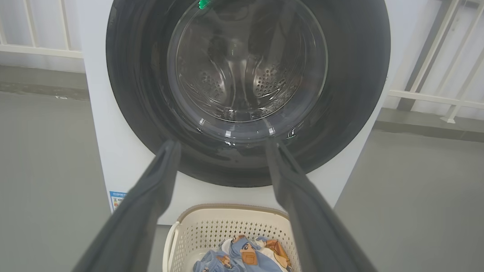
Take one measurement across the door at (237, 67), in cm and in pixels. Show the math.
Real size ≈ 47.8 cm
Edge pixels: (107, 67), (387, 67)
Size in pixels = 387 - 107 = 280 px
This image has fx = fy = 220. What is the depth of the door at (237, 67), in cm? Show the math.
Depth = focal length * real size / size in pixels = 220 * 47.8 / 280 = 37.6 cm
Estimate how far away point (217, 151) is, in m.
0.473
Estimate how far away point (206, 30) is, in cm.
40.8
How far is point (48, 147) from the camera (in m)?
0.858
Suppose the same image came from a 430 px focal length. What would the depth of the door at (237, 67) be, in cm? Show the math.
Depth = focal length * real size / size in pixels = 430 * 47.8 / 280 = 73.4 cm
